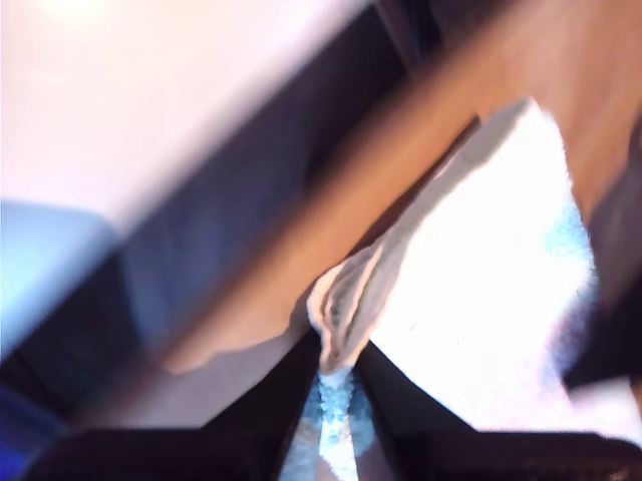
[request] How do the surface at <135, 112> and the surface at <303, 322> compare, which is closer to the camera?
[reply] The surface at <135, 112>.
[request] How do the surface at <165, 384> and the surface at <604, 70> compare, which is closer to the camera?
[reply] The surface at <165, 384>.
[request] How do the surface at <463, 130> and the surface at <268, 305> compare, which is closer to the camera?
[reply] The surface at <268, 305>.
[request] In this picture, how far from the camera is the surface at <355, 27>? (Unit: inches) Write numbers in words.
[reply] Five inches.
